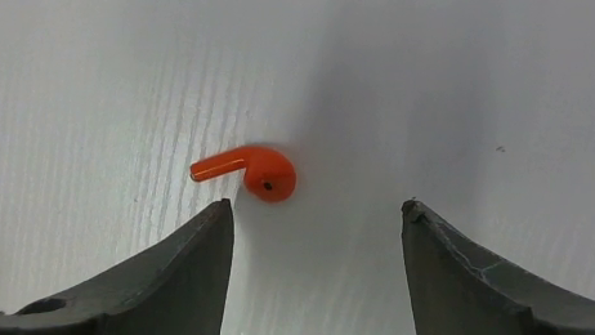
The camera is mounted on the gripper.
**Could you work out how far sideways the hand has to go to line up with the red earbud?**
left: 1.4 centimeters

**What is the projected distance from the fingertips to the red earbud along the approach direction?**
~0.6 centimeters

